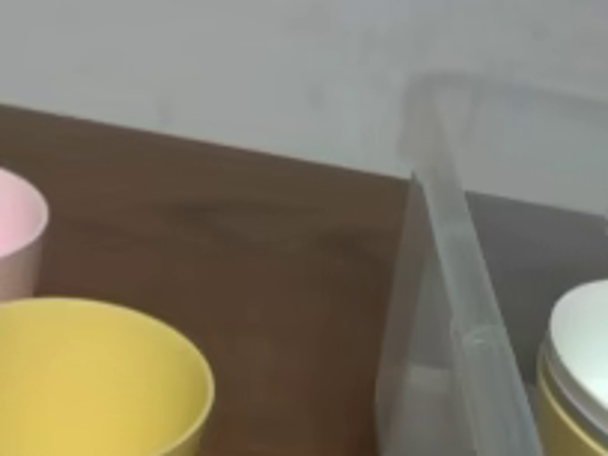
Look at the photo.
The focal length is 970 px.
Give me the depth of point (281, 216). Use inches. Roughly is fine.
22 in.
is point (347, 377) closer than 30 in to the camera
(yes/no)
Yes.
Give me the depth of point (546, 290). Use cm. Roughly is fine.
40 cm.
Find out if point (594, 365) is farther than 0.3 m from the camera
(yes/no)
Yes.
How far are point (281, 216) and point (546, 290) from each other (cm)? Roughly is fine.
19 cm.
